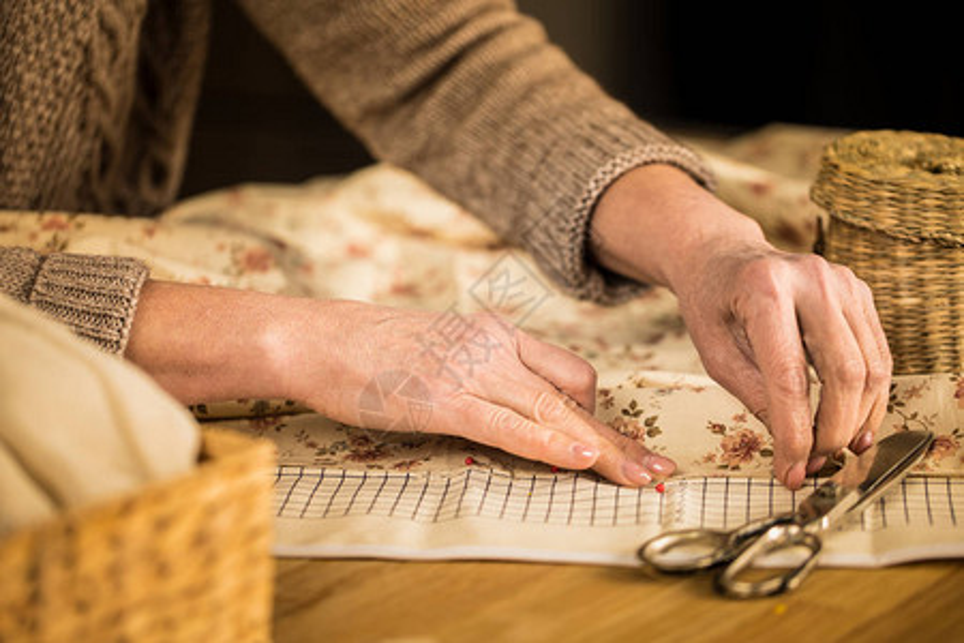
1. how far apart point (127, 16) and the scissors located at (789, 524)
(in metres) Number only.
0.69
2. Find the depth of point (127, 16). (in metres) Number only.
1.34
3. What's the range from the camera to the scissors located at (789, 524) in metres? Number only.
0.96
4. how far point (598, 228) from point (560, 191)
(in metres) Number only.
0.04
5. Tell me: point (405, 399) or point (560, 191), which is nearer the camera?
point (405, 399)
